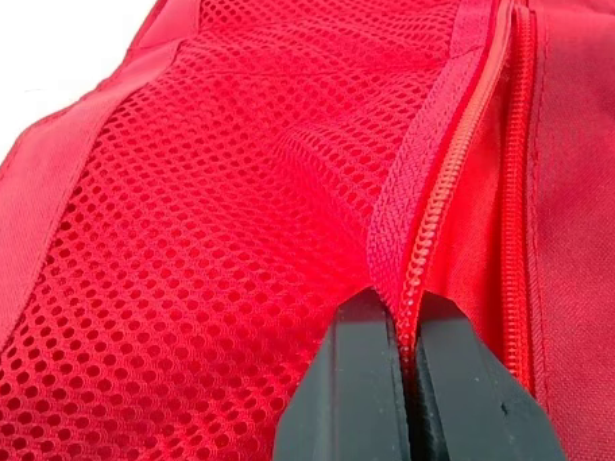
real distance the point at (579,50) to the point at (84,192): 13.2 centimetres
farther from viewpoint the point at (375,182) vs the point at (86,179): the point at (86,179)
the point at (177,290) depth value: 11.2 centimetres
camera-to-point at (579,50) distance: 13.7 centimetres
